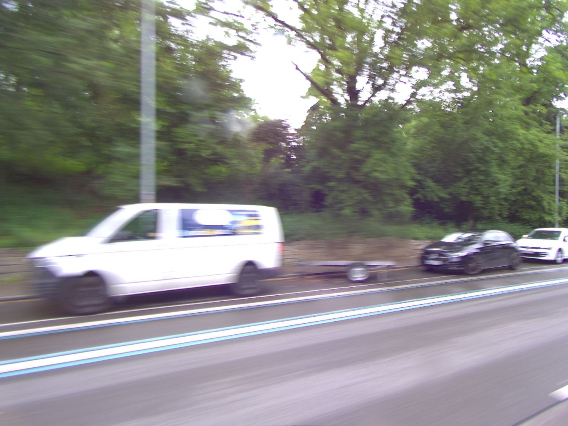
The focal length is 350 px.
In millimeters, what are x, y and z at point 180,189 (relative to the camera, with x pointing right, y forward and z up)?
(-3948, 13584, 873)

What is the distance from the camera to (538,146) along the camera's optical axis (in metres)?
18.6

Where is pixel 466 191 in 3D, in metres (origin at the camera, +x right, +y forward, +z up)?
(9.60, 17.92, 1.06)

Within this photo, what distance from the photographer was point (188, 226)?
717 cm

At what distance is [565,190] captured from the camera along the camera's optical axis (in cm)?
2189

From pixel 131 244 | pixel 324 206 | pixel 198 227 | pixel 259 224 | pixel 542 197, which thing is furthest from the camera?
pixel 542 197

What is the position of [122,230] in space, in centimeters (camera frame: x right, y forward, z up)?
(-287, 639, -31)

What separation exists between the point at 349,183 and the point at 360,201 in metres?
0.92

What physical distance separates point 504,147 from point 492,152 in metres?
0.69

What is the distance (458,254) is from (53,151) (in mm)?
13579

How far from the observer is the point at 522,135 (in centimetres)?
1881

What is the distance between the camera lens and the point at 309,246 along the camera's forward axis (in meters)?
13.3

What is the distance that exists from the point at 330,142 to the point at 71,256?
10633 mm

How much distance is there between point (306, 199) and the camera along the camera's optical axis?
1475 cm

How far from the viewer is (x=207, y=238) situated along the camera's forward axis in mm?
7282

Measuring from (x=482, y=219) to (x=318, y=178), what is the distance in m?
12.2

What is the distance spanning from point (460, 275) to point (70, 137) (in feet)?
43.0

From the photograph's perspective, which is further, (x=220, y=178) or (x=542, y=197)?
(x=542, y=197)

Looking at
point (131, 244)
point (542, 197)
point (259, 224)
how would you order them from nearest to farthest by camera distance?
point (131, 244) < point (259, 224) < point (542, 197)

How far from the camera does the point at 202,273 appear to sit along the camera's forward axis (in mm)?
7189

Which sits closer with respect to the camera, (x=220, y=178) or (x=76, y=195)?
(x=76, y=195)

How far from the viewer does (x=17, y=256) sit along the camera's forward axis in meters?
9.19

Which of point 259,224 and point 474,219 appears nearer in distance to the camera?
point 259,224
